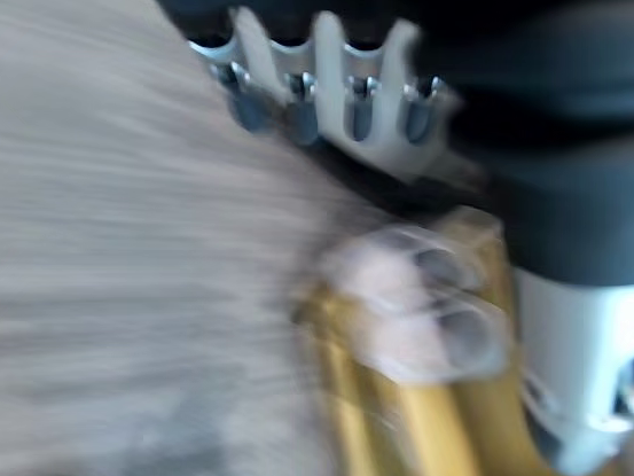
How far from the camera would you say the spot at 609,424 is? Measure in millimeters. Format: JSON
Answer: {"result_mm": 137}
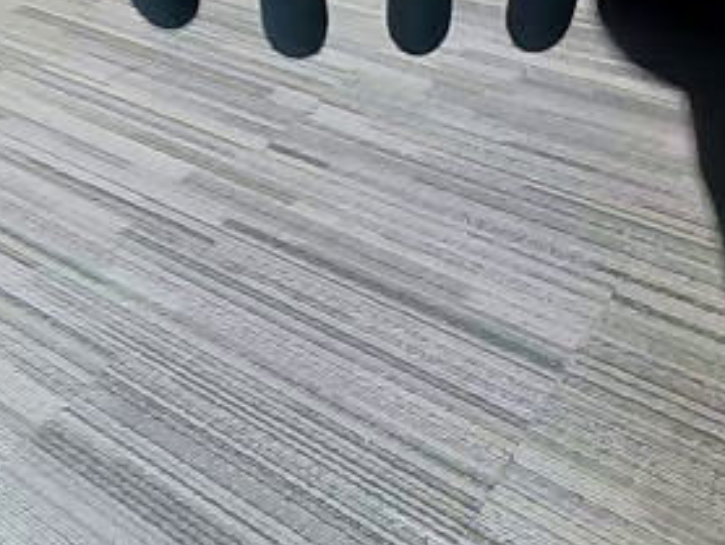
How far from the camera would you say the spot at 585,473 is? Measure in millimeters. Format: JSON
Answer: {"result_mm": 627}
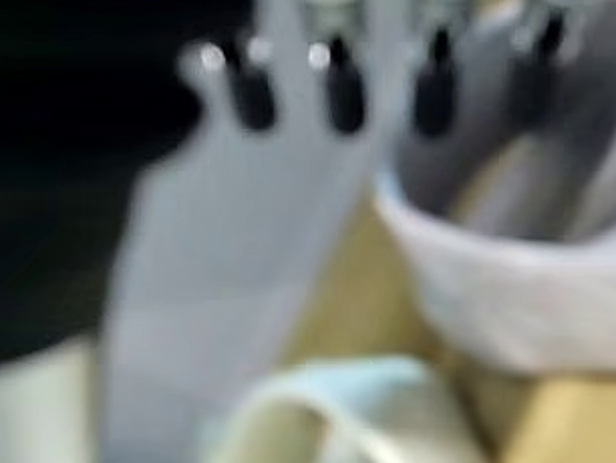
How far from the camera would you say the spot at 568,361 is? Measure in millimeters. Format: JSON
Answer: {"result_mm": 157}
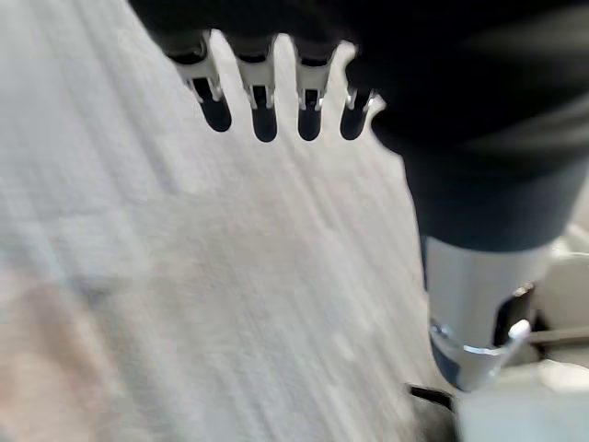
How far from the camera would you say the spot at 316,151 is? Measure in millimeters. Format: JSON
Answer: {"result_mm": 791}
